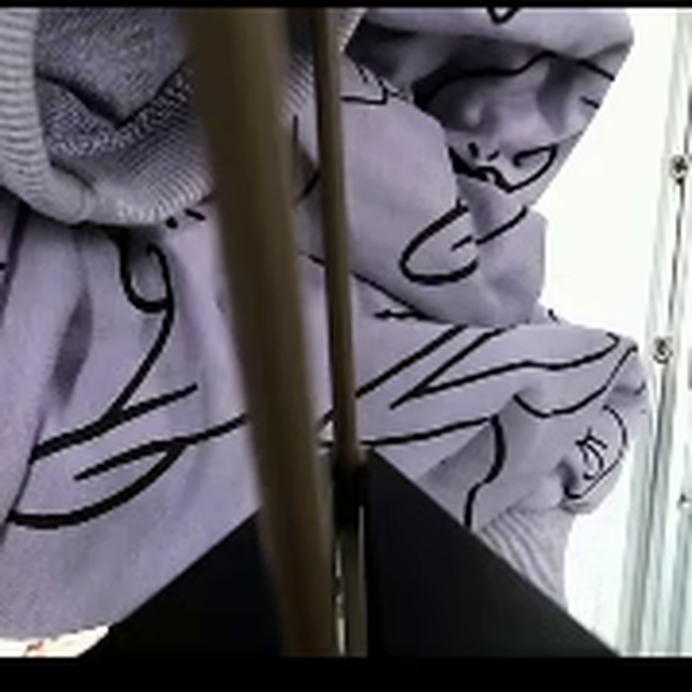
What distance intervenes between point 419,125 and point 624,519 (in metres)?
0.167

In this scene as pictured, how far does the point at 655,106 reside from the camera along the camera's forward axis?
33.3 cm

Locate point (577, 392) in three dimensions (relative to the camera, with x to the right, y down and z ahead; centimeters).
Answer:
(6.5, 1.3, 26.0)

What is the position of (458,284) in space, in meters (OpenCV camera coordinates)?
(0.029, -0.016, 0.238)

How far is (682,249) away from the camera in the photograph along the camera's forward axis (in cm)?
33.0

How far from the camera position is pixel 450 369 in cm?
20.4

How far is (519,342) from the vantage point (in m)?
0.218

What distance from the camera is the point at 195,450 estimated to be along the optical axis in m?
0.169

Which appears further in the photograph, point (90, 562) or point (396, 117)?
point (396, 117)

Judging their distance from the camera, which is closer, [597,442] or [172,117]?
[172,117]

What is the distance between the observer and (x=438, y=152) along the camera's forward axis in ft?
0.799

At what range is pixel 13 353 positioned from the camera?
0.150m

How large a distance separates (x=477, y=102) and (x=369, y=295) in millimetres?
71

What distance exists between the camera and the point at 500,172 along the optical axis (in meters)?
0.264

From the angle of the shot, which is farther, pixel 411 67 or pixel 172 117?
pixel 411 67

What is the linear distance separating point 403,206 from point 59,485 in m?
0.113

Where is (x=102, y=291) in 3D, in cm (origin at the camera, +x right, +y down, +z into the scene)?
(-4.4, -1.0, 16.7)

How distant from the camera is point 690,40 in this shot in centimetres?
33.7

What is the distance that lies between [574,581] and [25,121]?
0.255m

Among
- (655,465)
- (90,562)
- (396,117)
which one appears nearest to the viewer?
(90,562)

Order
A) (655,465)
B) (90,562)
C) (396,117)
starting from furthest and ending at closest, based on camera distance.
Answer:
(655,465) > (396,117) > (90,562)

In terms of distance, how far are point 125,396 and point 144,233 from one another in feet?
0.099

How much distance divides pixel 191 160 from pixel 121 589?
0.079 m
